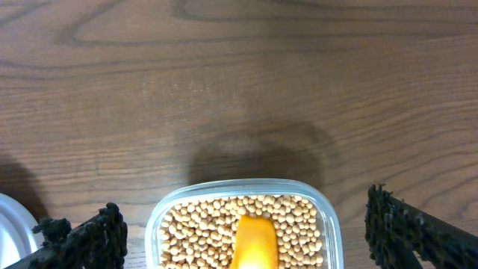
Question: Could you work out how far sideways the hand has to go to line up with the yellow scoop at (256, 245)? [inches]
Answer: 0.6in right

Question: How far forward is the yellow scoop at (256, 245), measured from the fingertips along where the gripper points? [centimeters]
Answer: 6.5cm

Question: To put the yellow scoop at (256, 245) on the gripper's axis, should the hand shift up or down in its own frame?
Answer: down

